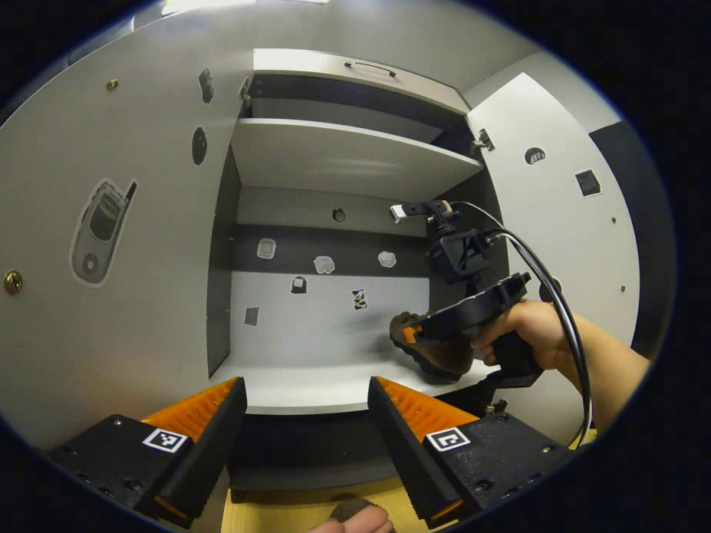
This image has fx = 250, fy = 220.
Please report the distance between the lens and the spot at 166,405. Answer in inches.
About 4.1 inches from the camera.

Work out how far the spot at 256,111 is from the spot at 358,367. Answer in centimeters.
My estimate is 68.1 centimeters.

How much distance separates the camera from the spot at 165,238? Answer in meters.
Depth: 0.125 meters.

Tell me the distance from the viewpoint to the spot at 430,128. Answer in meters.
The spot at 430,128 sits about 0.522 meters away.

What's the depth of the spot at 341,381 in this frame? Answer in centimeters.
I'd estimate 36.0 centimeters.

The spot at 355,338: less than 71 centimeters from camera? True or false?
true

